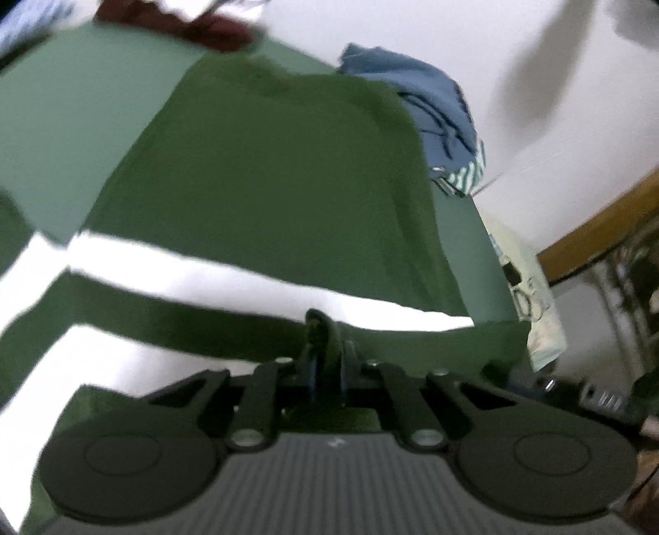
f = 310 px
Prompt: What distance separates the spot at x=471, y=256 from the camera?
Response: 383 millimeters.

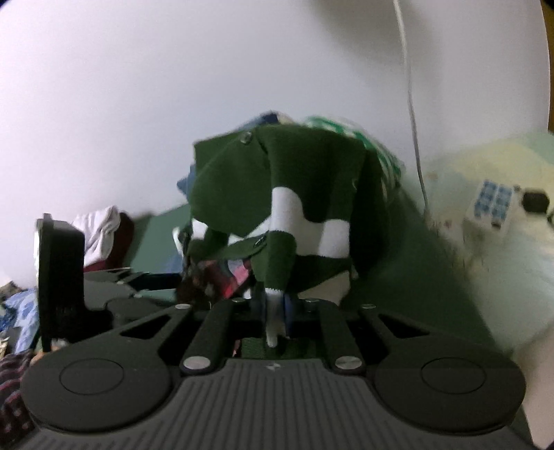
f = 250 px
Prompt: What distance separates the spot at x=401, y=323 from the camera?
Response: 76 millimeters.

